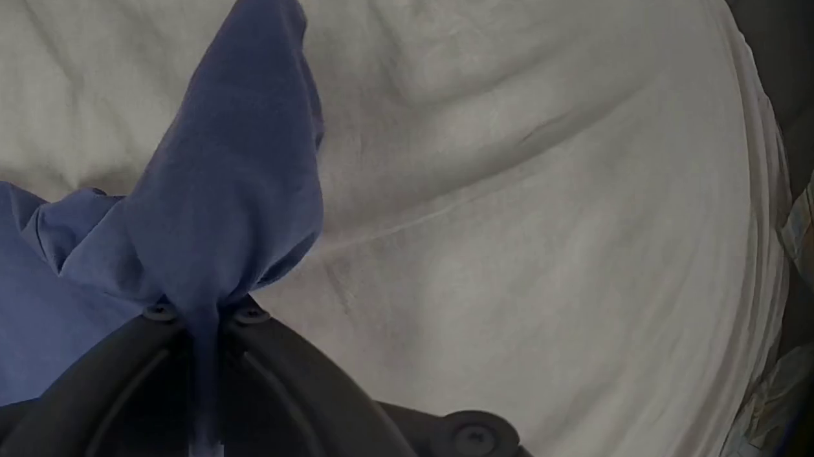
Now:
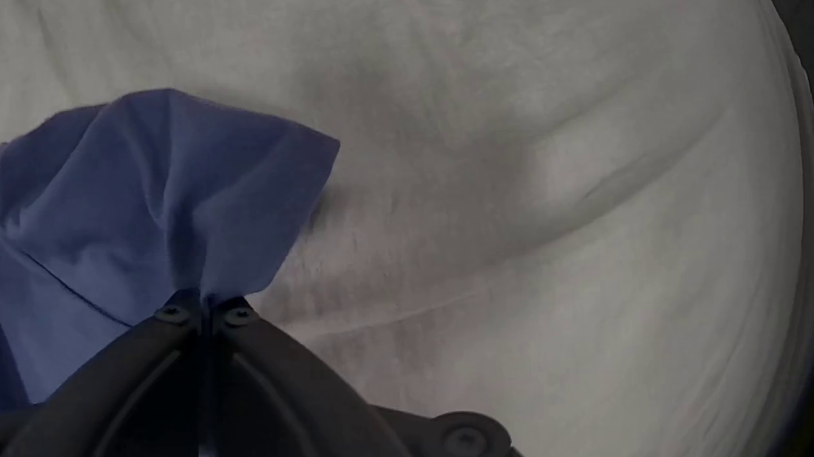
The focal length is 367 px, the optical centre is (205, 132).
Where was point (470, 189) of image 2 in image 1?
[424, 132]
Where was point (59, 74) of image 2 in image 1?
[49, 48]
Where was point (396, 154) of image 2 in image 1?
[361, 105]
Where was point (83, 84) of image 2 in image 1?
[75, 56]
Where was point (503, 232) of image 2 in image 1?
[454, 166]
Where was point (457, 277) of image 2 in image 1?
[419, 203]
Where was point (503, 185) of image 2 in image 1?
[451, 129]
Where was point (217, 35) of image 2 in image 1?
[199, 9]
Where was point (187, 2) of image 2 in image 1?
out of view
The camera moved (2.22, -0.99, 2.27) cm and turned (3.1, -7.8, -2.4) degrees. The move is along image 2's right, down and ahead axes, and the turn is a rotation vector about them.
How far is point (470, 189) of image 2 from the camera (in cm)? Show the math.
Same point in image 1: (424, 132)
Lens distortion: too large to triangulate
Estimated depth ~ 12.4 cm
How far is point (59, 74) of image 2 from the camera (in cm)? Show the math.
Same point in image 1: (49, 48)
Lens distortion: too large to triangulate
Estimated depth ~ 21.8 cm
